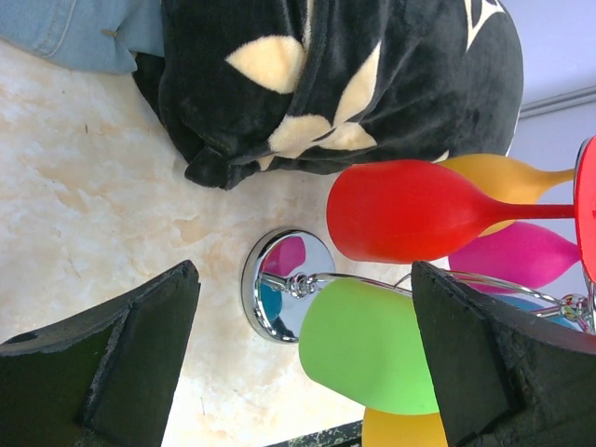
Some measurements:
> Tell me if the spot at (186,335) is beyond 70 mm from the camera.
yes
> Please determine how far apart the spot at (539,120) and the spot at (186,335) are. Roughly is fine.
1063 mm
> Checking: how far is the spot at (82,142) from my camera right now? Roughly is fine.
321 mm
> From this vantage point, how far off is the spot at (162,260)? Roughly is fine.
364 mm
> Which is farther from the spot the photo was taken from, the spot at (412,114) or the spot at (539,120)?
the spot at (539,120)
